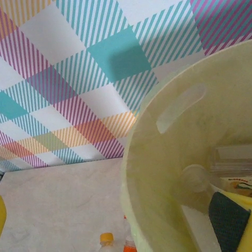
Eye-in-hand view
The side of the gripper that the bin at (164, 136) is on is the right.
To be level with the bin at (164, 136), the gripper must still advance 17.5 cm.
